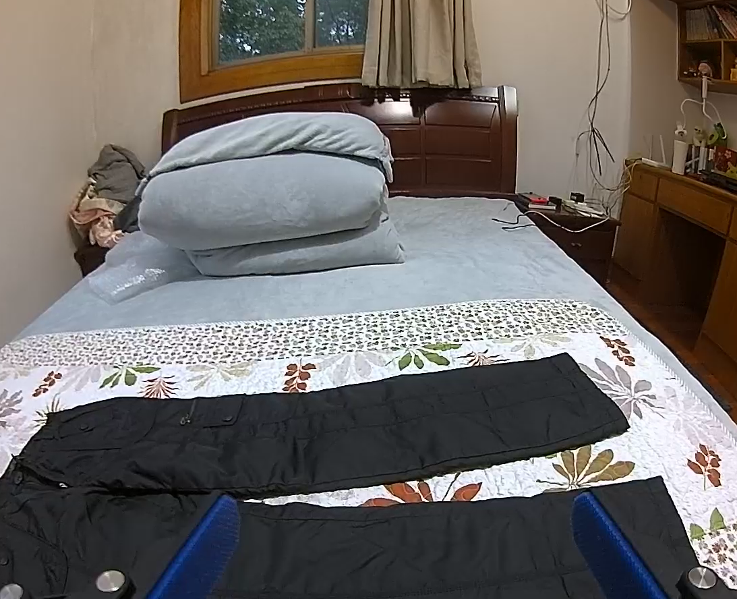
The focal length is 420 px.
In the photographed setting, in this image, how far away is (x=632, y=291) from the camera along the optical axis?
204.6cm

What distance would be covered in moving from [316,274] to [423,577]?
0.939 meters

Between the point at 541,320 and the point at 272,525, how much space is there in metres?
0.671

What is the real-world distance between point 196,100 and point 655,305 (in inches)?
110.83

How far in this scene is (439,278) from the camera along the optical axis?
3.533 ft

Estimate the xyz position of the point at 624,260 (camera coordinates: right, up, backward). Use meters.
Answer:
(1.505, 0.296, -2.136)

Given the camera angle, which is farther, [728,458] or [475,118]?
[475,118]

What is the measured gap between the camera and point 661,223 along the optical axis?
1.807 meters

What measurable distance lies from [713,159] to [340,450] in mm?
2670

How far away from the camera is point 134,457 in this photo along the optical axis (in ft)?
1.705

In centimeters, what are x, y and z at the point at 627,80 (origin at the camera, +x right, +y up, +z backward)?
(148.6, 141.9, -189.3)

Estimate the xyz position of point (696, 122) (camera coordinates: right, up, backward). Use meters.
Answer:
(1.929, 1.216, -1.773)

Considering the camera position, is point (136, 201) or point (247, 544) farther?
point (136, 201)

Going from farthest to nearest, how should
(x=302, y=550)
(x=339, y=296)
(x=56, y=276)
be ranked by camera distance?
(x=56, y=276)
(x=339, y=296)
(x=302, y=550)

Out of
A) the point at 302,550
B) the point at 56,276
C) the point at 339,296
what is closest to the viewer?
the point at 302,550

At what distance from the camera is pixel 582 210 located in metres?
1.998

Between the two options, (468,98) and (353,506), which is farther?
(468,98)

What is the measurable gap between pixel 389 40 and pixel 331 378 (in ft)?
6.045

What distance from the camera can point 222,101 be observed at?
2.000 m

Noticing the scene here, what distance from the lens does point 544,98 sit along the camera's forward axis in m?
1.981

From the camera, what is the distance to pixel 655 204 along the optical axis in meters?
1.819

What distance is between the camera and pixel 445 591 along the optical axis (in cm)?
32.0

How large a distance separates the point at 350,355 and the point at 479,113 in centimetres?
174.4
